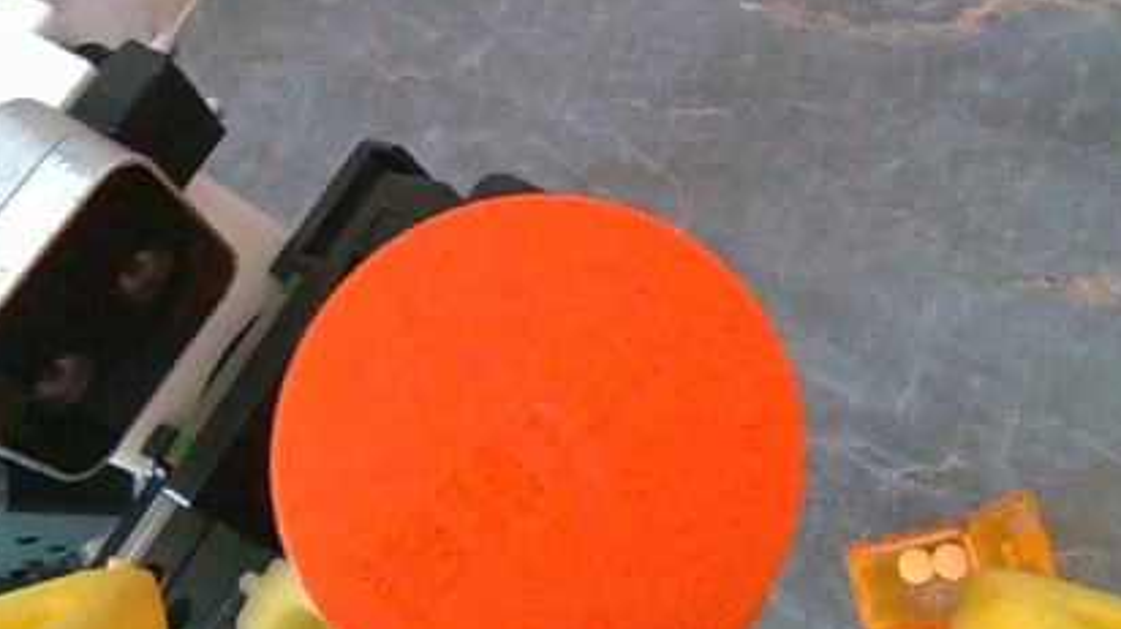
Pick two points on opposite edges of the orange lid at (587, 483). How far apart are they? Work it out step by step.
Physical span ≈ 4.7 cm
Edge pixels: (302, 341), (771, 576)
Apparent span = √((771 − 302)² + (576 − 341)²) = 525 px
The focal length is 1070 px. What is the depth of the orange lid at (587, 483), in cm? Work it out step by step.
Depth = focal length × physical span / apparent span = 1070 × 4.7 / 525 = 9.6 cm
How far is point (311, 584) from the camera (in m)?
0.092
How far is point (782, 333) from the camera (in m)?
0.401
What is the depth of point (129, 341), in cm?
15.2
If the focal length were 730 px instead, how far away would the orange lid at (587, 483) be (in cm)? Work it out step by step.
Depth = focal length × physical span / apparent span = 730 × 4.7 / 525 = 6.5 cm
